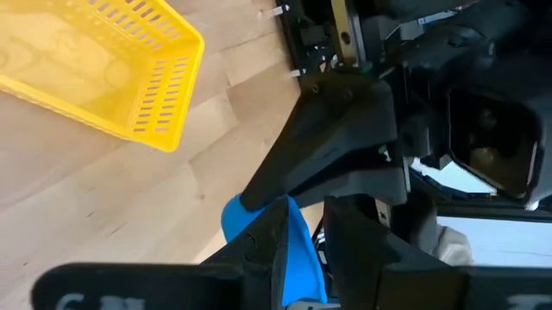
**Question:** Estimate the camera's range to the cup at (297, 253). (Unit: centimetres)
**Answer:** 12.5

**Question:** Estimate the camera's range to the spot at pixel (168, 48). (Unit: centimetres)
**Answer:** 25.7

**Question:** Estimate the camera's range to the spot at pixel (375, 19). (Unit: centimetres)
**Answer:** 13.1

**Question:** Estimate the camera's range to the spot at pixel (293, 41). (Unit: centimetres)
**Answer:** 48.0

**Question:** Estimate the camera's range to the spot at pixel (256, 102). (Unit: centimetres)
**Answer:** 41.7

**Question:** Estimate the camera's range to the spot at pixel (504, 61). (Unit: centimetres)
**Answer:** 13.3

